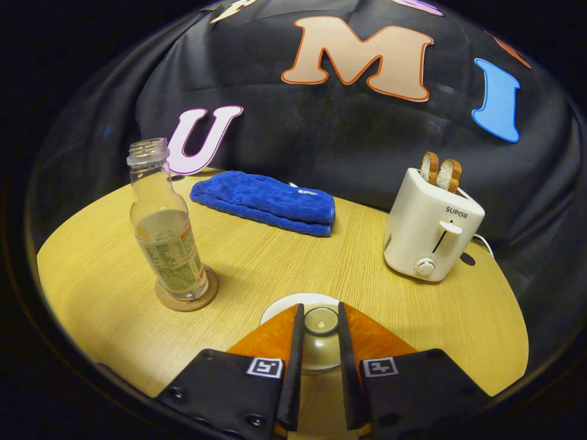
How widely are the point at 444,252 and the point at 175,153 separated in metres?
0.788

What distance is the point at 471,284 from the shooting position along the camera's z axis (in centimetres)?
24.4

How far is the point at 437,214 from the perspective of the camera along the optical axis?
210 mm

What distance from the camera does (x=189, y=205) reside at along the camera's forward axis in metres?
0.419

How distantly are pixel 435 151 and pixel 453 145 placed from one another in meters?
0.056

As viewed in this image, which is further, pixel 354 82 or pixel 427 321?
pixel 354 82

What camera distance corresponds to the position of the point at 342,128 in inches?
17.52

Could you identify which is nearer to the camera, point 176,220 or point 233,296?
point 176,220

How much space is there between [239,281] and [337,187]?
402mm

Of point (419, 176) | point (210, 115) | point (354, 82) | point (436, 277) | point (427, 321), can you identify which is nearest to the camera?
point (427, 321)

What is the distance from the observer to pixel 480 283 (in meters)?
0.242

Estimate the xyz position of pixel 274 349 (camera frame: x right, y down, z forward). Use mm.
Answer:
(-13, 74, 79)

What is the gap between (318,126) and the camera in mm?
467

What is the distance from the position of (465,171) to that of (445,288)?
0.342m

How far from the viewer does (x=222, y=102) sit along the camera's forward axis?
511 millimetres

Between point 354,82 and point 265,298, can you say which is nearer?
point 265,298

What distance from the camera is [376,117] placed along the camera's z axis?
0.391 meters

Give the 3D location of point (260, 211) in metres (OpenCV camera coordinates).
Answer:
(-0.067, -0.019, 0.390)

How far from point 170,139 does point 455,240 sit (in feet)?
2.822

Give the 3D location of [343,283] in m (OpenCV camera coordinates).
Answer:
(0.070, 0.104, 0.260)

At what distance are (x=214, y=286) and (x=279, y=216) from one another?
20.1cm

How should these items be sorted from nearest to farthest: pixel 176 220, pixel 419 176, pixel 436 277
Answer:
pixel 176 220 → pixel 436 277 → pixel 419 176

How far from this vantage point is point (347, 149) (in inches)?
18.53
